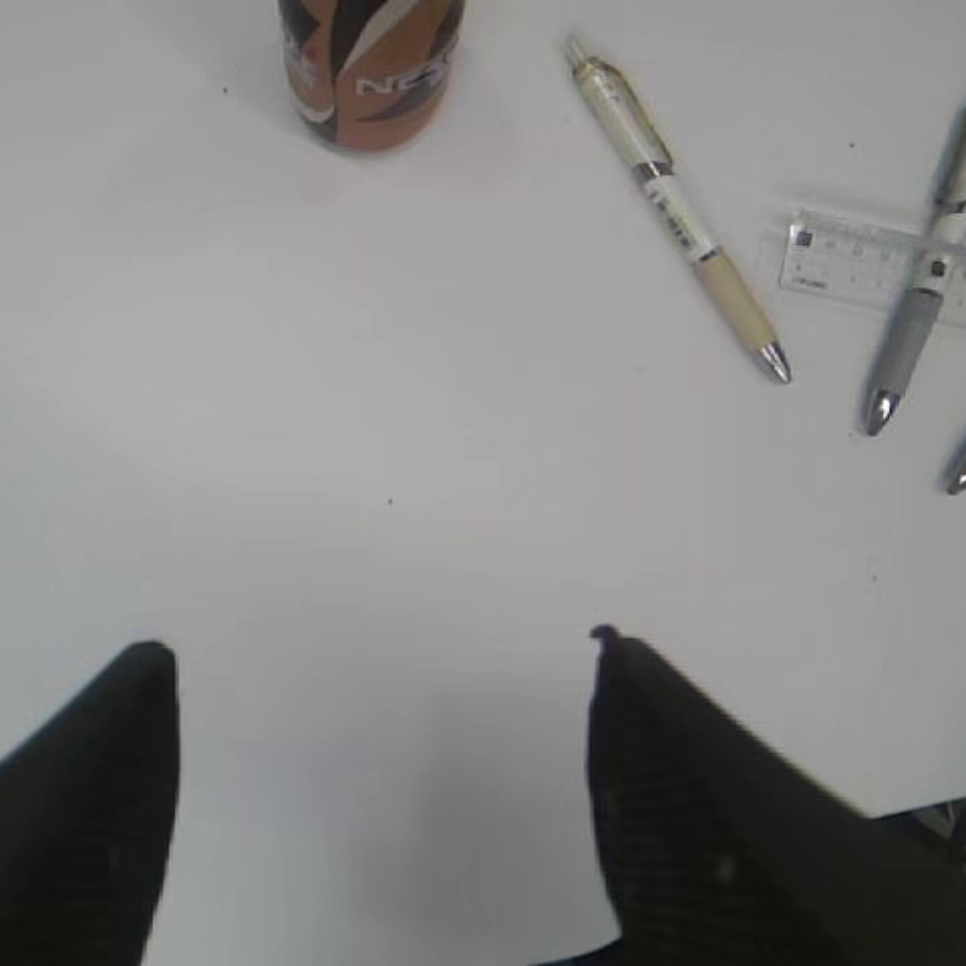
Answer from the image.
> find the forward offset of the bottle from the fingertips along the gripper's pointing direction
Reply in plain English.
The forward distance from the fingertips along the gripper's pointing direction to the bottle is 21.2 cm.
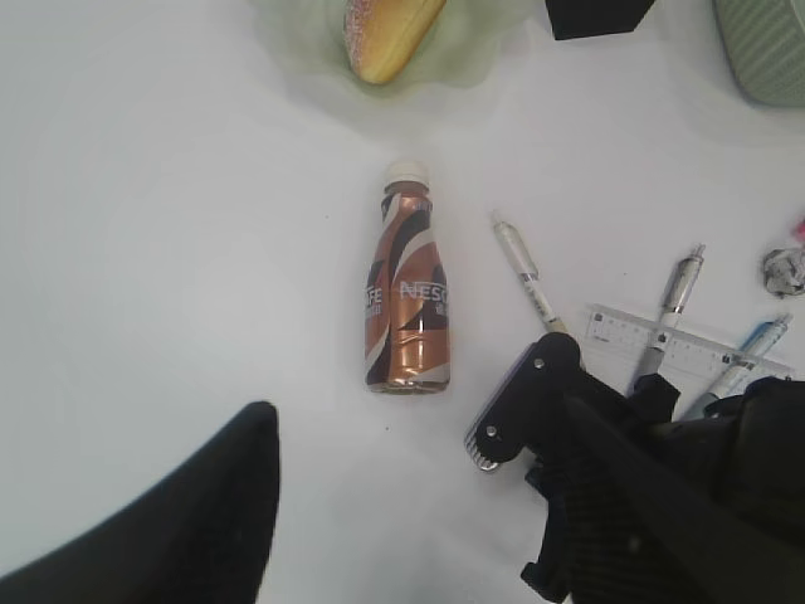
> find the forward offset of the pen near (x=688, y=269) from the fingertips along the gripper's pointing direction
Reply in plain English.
The forward distance from the fingertips along the gripper's pointing direction to the pen near (x=688, y=269) is 35.1 cm.
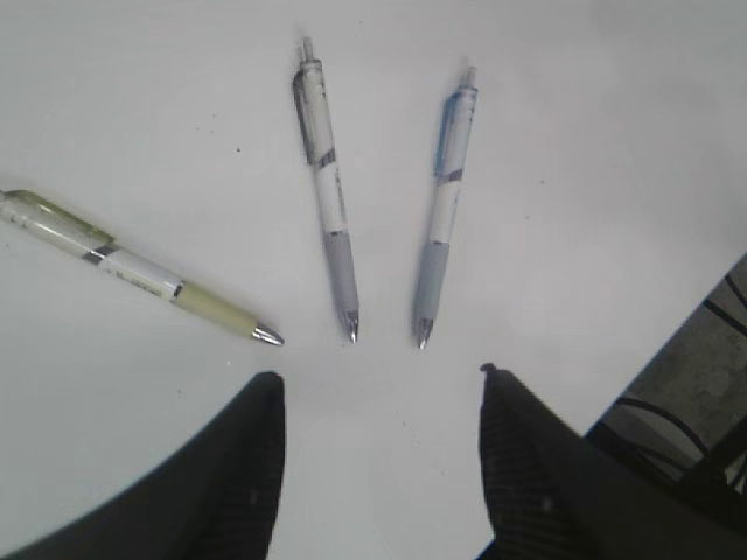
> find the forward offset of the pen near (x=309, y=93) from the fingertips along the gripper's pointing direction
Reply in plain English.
The forward distance from the fingertips along the gripper's pointing direction to the pen near (x=309, y=93) is 19.4 cm.
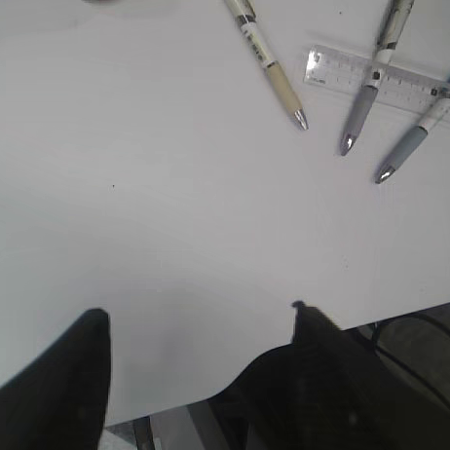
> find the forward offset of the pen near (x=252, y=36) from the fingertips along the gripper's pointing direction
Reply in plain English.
The forward distance from the fingertips along the gripper's pointing direction to the pen near (x=252, y=36) is 27.1 cm.
